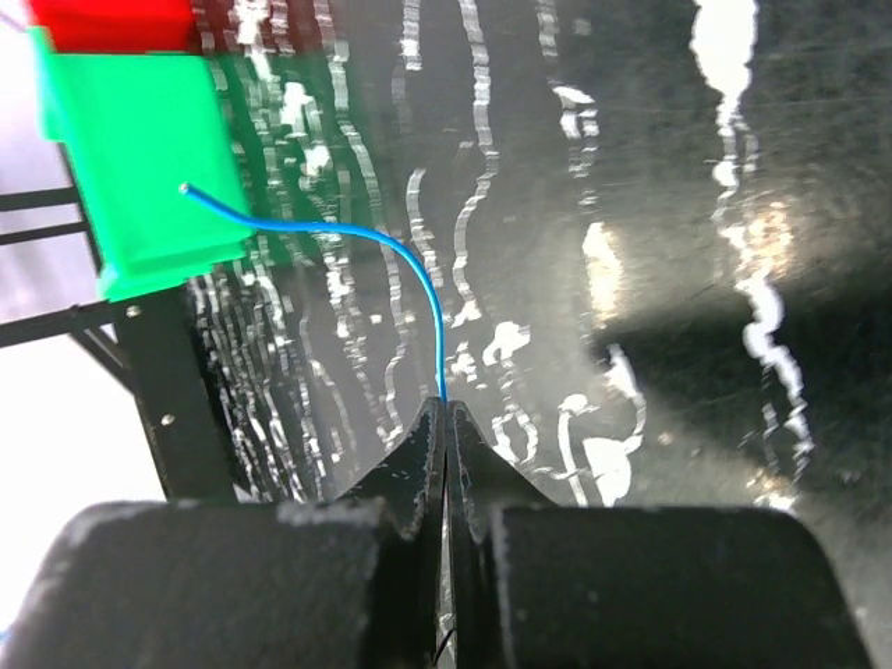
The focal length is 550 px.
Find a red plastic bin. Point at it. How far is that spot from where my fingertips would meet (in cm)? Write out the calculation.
Where the fingertips would meet: pixel (445, 411), depth ≈ 14.9 cm
Red plastic bin: pixel (85, 27), depth ≈ 27.2 cm
Ahead = object depth − fingertip depth = 27.2 − 14.9 = 12.3 cm
Right of the fingertips ≈ -18.2 cm
Down from the fingertips ≈ -17.7 cm
Total distance = √(ahead² + right² + down²) = √(12.3² + (-18.2)² + (-17.7)²) = 28.2 cm
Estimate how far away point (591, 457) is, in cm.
15.8
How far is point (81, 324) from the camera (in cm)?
42.4
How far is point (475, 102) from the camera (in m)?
0.15
